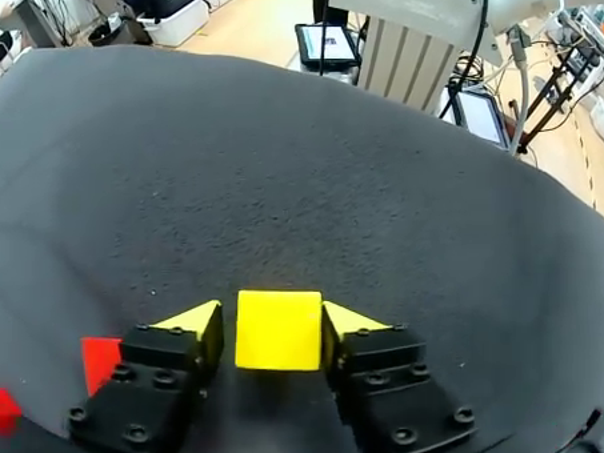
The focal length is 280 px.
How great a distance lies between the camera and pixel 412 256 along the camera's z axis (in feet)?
0.463

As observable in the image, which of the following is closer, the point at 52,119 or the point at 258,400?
the point at 258,400

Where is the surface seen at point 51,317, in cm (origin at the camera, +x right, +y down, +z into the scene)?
(-15.4, 6.4, 11.7)

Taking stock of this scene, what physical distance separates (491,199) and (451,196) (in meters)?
0.034

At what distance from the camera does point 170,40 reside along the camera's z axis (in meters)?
1.229

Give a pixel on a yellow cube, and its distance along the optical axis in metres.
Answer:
(279,331), 0.099 metres

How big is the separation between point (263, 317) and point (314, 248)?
5.1cm

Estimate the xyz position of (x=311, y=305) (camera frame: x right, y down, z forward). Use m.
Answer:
(0.004, 0.030, 0.102)

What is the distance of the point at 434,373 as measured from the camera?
0.395ft

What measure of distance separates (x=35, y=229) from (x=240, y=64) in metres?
0.205

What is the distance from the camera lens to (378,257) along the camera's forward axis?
0.141 meters

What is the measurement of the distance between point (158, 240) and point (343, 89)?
0.510ft

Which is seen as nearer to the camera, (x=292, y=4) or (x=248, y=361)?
(x=248, y=361)

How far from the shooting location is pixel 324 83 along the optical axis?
180 millimetres

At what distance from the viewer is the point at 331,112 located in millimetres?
171

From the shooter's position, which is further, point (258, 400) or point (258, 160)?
point (258, 160)

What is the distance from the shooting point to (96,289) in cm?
12.7

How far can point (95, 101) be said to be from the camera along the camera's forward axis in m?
0.174
